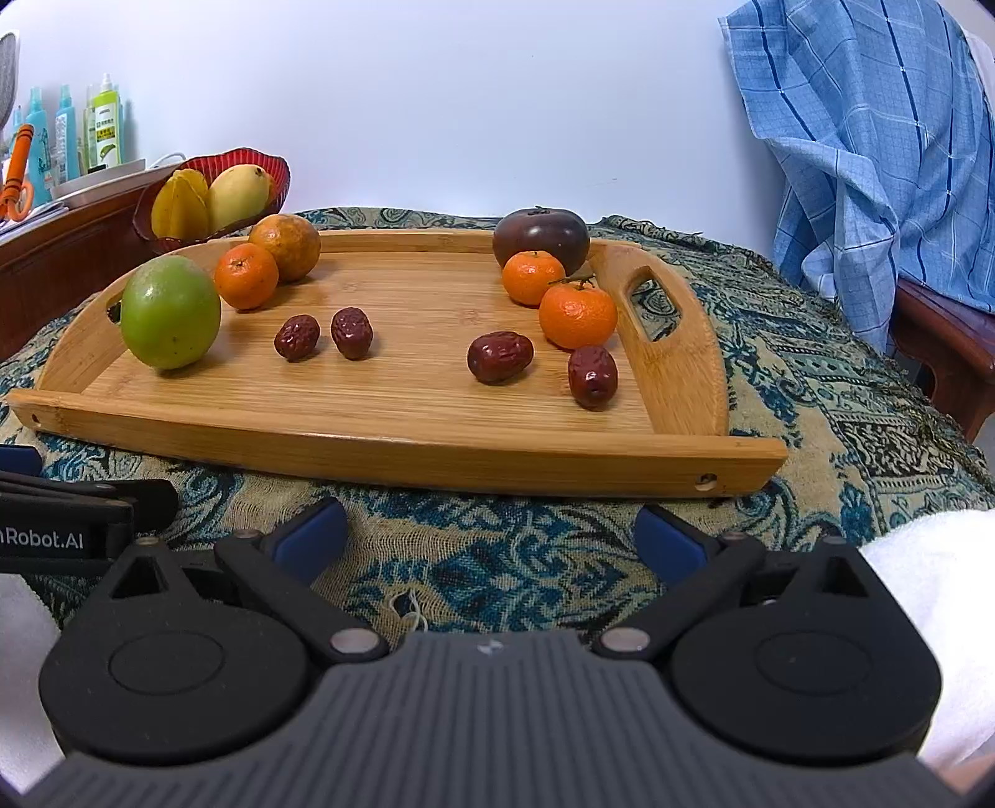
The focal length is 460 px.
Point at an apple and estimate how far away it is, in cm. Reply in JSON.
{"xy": [558, 231], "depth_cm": 28.4}
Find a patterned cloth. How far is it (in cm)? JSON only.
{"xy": [875, 459], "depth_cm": 18.0}
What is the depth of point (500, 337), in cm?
20.0
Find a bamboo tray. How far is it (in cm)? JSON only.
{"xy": [257, 399], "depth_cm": 18.9}
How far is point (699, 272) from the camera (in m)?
0.407
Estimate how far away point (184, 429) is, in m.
0.148
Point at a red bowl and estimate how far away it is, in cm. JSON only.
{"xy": [216, 164], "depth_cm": 53.9}
